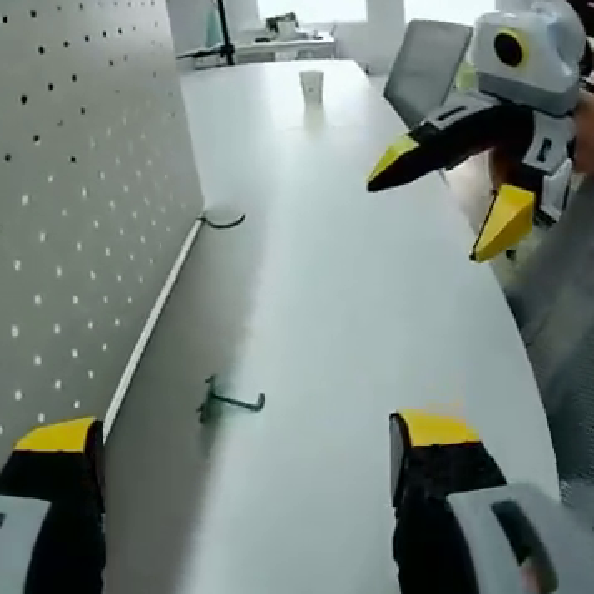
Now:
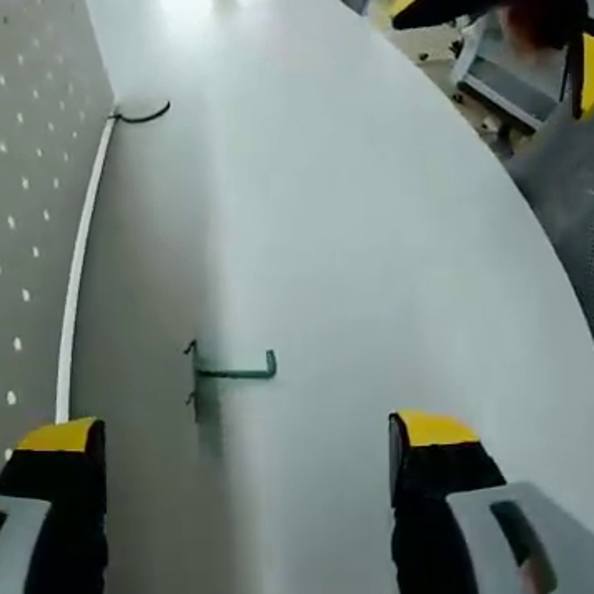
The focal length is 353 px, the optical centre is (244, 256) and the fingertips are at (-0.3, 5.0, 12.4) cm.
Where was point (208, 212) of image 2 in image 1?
[252, 301]
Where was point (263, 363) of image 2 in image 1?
[255, 400]
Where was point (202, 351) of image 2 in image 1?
[217, 382]
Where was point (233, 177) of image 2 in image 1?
[277, 280]
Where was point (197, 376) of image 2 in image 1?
[209, 397]
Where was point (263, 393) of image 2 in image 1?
[250, 420]
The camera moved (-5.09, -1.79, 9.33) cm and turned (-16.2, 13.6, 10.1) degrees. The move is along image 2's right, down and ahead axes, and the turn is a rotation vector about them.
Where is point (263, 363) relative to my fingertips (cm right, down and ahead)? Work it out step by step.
Match in image 1: (255, 400)
Lens distortion: small
Without the rotation = (255, 400) rotated by (16.2, -13.6, -10.1) degrees = (188, 298)
Disparity in x = 188 - 263 = -75 px
Pixels from centre = 188 - 244 = -56 px
Depth = (focal length × move right - pixels from centre × move ahead) / disparity = (353 × (-5.09) - (-56) × 9.33) / (-75) = (-1796.77 - (-522.48)) / (-75) = -1274.29 / (-75) = 17.0 cm
Right of the camera = (x - centre x) × depth / focal length = (263 - 244) × 17.0 / 353 = 0.9 cm
Down from the camera = (y - centre y) × depth / focal length = (363 - 256) × 17.0 / 353 = 5.2 cm
Offset = (right, down, depth) - fingertips = (0.9, 5.2, 17.0) - (-0.3, 5.0, 12.4) = (1.2, 0.2, 4.6) cm
Is that point where the fingertips would close? no
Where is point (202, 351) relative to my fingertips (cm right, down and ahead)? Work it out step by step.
Match in image 1: (217, 382)
Lens distortion: too large to triangulate
Depth by eye ≈ 18.3 cm
Right of the camera ≈ -2.3 cm
Down from the camera ≈ 5.1 cm
Offset = (right, down, depth) - fingertips = (-2.3, 5.1, 18.3) - (-0.3, 5.0, 12.4) = (-2.0, 0.1, 5.9) cm
Is that point where the fingertips would close? no
